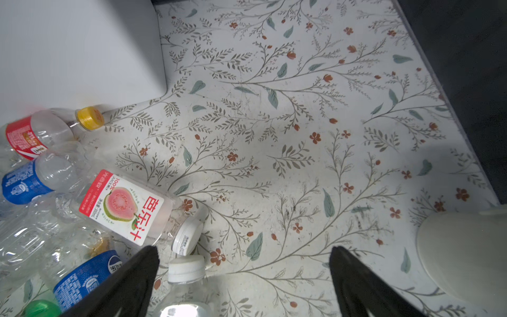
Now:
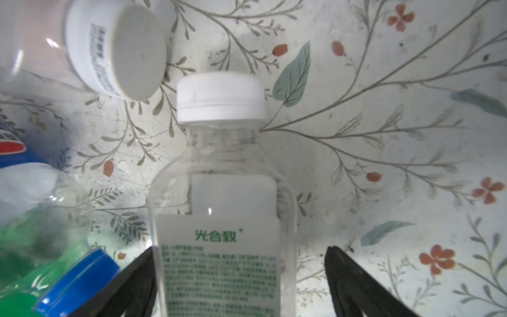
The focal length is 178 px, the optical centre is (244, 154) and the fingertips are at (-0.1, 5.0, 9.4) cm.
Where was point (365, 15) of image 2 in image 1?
[284, 224]
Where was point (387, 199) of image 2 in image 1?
out of view
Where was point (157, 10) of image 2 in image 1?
[200, 210]
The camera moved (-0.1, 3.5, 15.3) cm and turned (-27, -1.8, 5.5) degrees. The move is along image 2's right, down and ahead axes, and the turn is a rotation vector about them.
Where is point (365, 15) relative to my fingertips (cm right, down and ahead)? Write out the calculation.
Match in image 1: (284, 224)
Lens distortion: small, but non-square pixels can throw off triangulation
Depth by eye: about 9.3 cm
Right of the camera: about 6.4 cm
Down from the camera: about -6.9 cm
Offset = (right, down, depth) - fingertips = (6.4, -6.9, 9.3) - (-0.1, 5.0, 9.4) = (6.5, -11.9, -0.1) cm
Is that point where the fingertips would close? no
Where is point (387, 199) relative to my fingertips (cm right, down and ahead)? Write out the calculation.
Match in image 1: out of view, so can't triangulate
Depth by eye: about 10.6 cm
Right of the camera: about 8.6 cm
Down from the camera: about 2.5 cm
Offset = (right, down, depth) - fingertips = (8.6, 2.5, 10.6) - (-0.1, 5.0, 9.4) = (8.7, -2.5, 1.2) cm
Is that point where the fingertips would close? no
